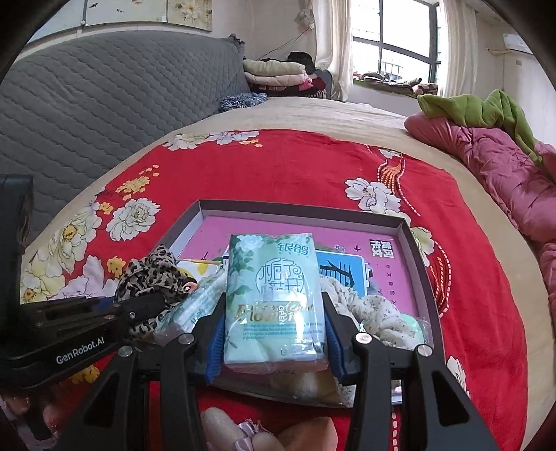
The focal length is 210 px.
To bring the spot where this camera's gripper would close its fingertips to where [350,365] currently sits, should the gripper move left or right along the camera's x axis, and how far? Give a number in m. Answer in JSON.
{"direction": "right", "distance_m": 0.026}

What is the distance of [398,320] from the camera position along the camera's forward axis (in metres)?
0.121

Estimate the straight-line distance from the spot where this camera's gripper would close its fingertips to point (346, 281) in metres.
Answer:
0.118

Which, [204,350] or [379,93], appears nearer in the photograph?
[204,350]

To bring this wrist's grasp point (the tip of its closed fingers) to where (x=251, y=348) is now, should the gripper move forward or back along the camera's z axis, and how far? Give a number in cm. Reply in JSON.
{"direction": "back", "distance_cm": 4.6}

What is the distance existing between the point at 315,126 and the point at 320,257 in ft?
2.033

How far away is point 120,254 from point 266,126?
2.087ft

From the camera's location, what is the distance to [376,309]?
0.138 metres

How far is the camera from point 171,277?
0.541 ft

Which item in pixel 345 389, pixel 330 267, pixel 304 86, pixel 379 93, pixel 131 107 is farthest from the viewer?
pixel 379 93

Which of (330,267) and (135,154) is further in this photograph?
(135,154)

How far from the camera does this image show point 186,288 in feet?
0.557

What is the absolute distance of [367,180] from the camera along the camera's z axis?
0.378 meters

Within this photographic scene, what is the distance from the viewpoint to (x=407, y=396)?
2.10 inches

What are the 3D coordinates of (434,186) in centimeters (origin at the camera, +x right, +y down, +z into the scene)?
(35.6, -12.6, 36.8)

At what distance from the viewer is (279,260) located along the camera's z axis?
0.111m

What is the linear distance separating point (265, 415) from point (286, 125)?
0.794m

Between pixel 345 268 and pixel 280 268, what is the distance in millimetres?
149

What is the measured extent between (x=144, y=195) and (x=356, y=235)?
1.244 feet

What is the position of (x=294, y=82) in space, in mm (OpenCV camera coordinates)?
(144, -1270, 1338)

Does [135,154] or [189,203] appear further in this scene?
[135,154]

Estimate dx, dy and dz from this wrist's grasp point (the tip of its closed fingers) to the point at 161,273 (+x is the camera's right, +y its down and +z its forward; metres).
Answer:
(-0.099, -0.011, 0.033)

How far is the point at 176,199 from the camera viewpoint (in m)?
0.341

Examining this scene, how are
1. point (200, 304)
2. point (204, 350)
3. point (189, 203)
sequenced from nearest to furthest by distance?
point (204, 350)
point (200, 304)
point (189, 203)

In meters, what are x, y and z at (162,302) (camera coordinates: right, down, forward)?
(-0.093, 0.049, 0.152)

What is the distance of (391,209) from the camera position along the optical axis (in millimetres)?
314

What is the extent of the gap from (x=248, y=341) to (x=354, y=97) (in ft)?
9.354
